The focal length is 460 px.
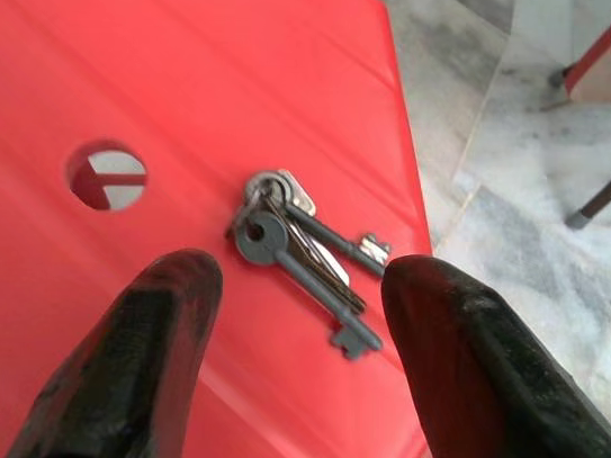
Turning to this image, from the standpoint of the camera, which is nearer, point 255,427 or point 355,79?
point 255,427

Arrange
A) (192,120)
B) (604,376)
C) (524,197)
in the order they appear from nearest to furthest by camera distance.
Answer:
(192,120) → (604,376) → (524,197)

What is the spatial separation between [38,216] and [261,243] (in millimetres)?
89

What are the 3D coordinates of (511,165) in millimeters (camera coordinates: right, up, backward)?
(341, 104, -765)

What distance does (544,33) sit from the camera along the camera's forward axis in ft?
2.880

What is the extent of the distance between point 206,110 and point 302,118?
0.043 m

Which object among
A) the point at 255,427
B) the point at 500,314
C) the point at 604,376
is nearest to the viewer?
the point at 500,314

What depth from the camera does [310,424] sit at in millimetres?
158

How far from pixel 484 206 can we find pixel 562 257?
0.140 metres

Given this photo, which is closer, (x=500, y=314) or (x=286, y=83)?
(x=500, y=314)

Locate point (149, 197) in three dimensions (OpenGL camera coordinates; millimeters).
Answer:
(-64, 13, -181)

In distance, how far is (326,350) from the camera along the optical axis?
0.169 meters

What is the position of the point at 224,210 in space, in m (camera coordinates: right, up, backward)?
(-0.033, 0.007, -0.184)

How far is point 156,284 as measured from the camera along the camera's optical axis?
7.3 centimetres

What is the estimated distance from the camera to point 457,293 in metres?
0.075

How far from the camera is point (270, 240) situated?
0.169m

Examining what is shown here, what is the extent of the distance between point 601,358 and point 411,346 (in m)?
0.716

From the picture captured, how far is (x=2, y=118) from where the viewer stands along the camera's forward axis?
18.5 centimetres

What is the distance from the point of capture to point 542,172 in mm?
771

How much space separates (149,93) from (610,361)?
0.728 meters

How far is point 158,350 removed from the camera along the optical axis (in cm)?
6.0

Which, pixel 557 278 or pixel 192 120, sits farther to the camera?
pixel 557 278

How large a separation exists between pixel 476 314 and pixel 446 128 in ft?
2.479
